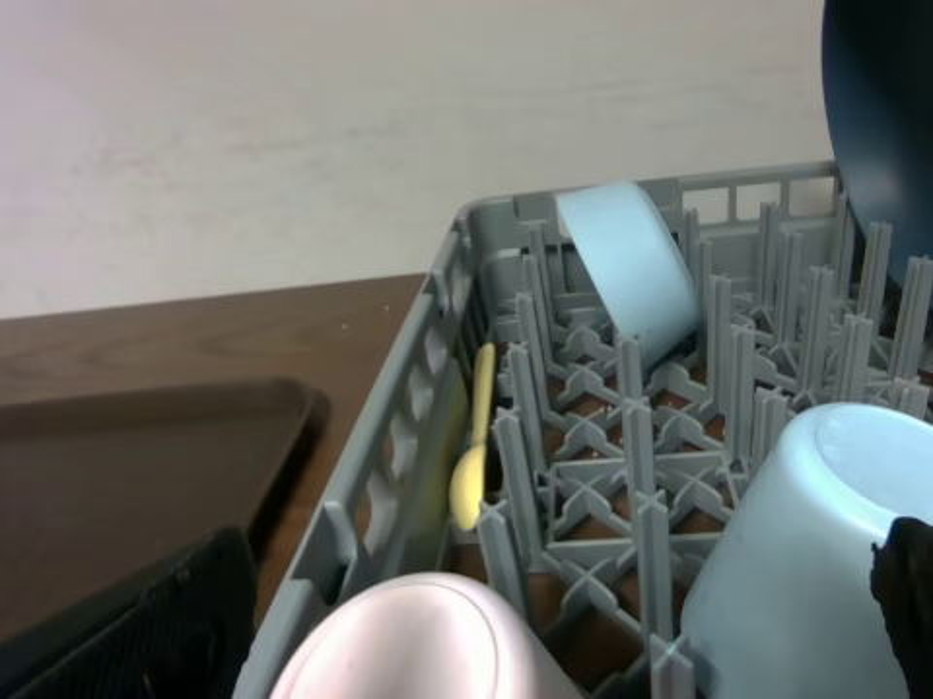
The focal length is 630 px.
Along the tool's pointing axis, how far past the tip is the yellow spoon? Use a full sentence.
Answer: Measured along the approach axis, the fingertips are short of the yellow spoon by 7.1 inches.
Estimate the left/right move needed to align the gripper with the yellow spoon. Use a full sentence.
Answer: The left-right offset of the yellow spoon with respect to the end effector is 1.7 inches left.
